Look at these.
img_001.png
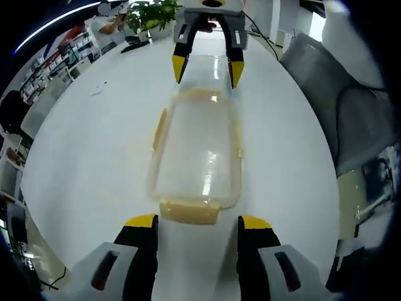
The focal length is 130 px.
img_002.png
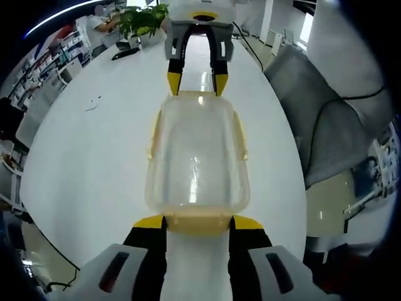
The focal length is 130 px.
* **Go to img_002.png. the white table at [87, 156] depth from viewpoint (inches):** 9.4
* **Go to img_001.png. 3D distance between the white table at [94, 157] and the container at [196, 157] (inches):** 7.3
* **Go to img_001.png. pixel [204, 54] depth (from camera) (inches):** 13.2
